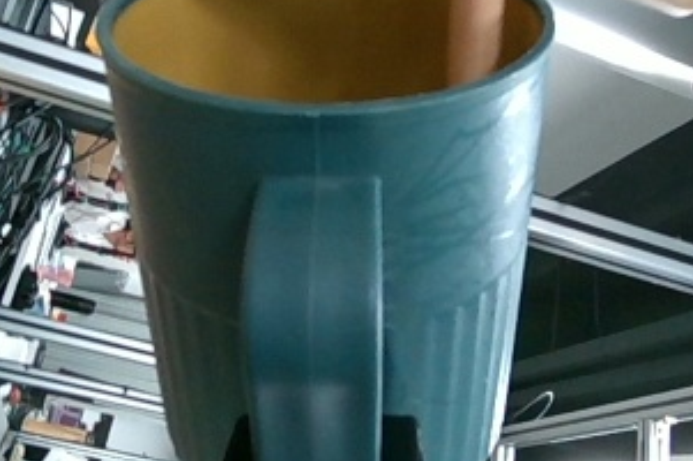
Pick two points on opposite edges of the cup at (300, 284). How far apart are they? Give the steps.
Real size ≈ 6.5 cm
Edges: (150, 311), (526, 244)
Size in the image = √((526 − 150)² + (311 − 244)²) = 382 px
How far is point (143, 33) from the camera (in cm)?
15.8
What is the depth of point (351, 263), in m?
0.114
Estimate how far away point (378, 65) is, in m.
0.195
